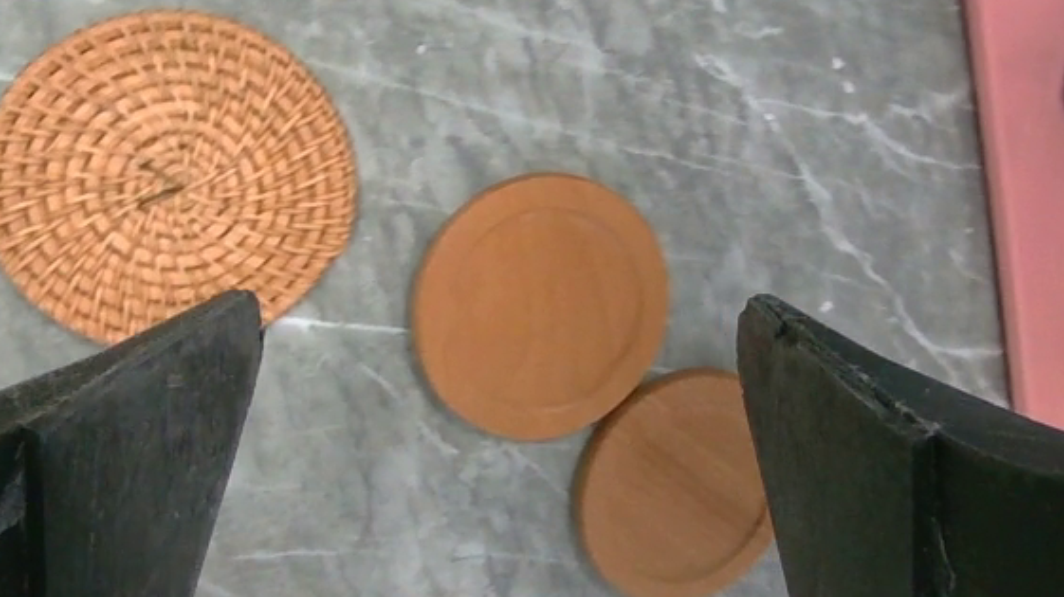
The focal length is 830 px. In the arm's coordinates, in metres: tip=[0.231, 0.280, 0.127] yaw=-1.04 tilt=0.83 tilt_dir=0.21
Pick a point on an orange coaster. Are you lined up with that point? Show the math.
Orange coaster: pixel (545, 281)
Where the gripper would land if it went straight down: (392, 235)
Offset right in the picture ≈ 0.050 m
Offset up in the picture ≈ -0.016 m
Picture right, in the arm's axes = (cos(yaw), sin(yaw)) = (cos(-1.04), sin(-1.04)) = (0.506, -0.862)
Picture up, in the arm's axes = (-sin(yaw), cos(yaw)) = (0.862, 0.506)
Move = offset right · picture right + offset up · picture up = 0.050 · (0.506, -0.862) + (-0.016) · (0.862, 0.506) = (0.012, -0.051) m
New position = tip + move = (0.231, 0.280) + (0.012, -0.051) = (0.243, 0.229) m
Length of the move = √(0.012² + (-0.051)²) = 0.052 m
Lined up (within 0.02 m)? 0.052 ≥ 0.02, so no
